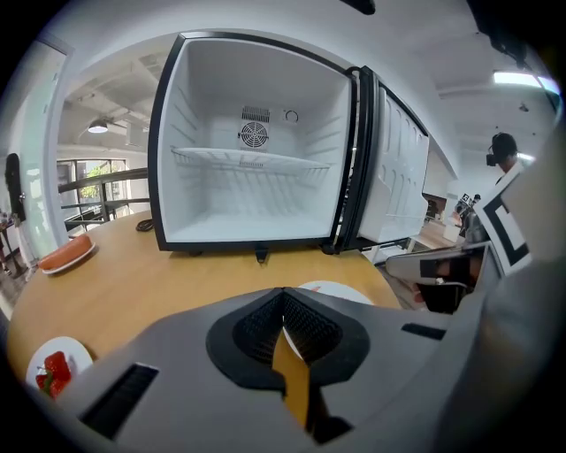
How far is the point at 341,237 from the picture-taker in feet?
0.995

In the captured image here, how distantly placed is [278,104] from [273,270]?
0.493 meters

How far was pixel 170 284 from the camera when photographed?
176 millimetres

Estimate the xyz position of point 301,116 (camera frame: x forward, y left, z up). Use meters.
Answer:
(0.386, -0.070, 0.368)

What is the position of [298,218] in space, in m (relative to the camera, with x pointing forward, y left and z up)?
(0.412, -0.055, 0.012)

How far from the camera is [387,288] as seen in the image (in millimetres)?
219

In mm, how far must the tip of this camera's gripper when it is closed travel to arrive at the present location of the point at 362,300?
158

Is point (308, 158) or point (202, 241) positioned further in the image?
point (308, 158)

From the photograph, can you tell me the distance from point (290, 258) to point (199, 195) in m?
0.322

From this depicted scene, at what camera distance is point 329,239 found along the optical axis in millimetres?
332

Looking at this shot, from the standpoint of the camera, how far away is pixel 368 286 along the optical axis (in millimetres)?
229

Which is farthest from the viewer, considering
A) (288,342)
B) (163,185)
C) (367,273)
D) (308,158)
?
(308,158)

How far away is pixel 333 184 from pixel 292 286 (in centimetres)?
24.4

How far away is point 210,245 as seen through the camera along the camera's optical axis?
245 mm

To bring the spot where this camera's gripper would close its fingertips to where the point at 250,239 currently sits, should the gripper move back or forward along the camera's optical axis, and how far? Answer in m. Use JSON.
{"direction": "forward", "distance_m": 0.158}

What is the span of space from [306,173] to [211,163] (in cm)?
29.7

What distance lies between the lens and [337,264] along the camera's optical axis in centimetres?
29.4

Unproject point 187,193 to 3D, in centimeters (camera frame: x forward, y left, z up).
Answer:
(28.6, 22.8, 7.3)

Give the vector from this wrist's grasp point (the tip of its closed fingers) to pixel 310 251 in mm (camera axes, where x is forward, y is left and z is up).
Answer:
(229, -70, -22)

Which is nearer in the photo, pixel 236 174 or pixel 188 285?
pixel 188 285

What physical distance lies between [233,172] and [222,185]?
0.054 meters

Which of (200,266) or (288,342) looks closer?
(288,342)

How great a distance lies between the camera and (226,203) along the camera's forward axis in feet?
1.362

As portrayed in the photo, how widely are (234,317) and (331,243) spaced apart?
310mm

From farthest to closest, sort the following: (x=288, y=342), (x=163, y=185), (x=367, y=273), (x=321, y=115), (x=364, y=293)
(x=321, y=115), (x=367, y=273), (x=364, y=293), (x=163, y=185), (x=288, y=342)

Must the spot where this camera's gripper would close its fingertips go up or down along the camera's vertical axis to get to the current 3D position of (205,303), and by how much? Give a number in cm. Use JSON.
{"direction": "down", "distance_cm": 6.4}

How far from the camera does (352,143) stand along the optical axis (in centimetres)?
25.6
